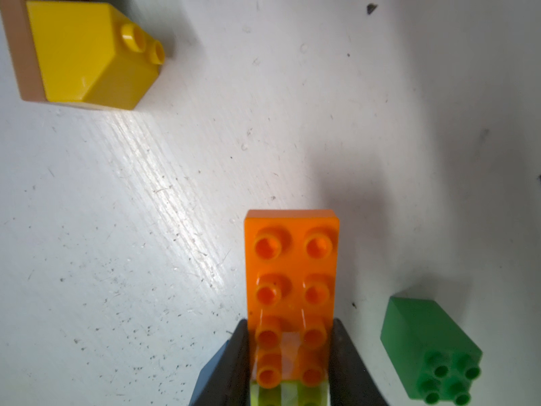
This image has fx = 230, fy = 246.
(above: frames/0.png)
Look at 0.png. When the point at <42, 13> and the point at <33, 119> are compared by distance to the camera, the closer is the point at <42, 13>.
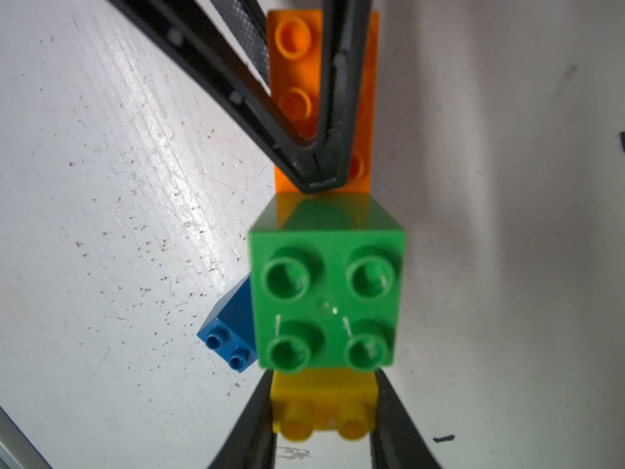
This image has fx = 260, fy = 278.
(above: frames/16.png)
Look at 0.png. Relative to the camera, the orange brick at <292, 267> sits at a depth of 7.6cm.
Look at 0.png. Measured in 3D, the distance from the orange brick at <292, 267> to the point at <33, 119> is 13.5cm.
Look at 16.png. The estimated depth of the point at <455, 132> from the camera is 13.4cm.
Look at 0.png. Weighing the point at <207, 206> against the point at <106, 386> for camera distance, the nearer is the point at <207, 206>.
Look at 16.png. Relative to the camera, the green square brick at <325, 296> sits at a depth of 6.2cm.
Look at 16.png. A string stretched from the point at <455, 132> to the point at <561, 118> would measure 5.5cm.
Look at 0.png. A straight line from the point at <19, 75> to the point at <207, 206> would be 7.8cm long.
